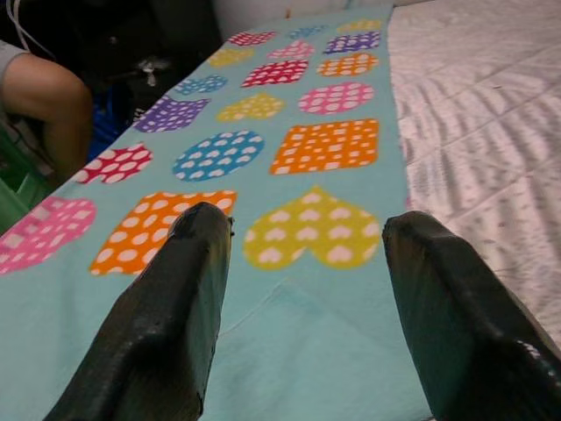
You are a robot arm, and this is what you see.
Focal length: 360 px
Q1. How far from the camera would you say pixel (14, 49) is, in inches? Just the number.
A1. 33.6

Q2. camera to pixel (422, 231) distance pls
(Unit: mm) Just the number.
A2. 82

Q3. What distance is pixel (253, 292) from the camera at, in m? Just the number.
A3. 0.293

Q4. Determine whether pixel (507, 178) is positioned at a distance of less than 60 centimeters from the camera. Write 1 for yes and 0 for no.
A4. 1

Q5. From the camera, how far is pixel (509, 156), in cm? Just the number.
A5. 38.4

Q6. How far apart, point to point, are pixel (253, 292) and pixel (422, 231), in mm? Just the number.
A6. 227

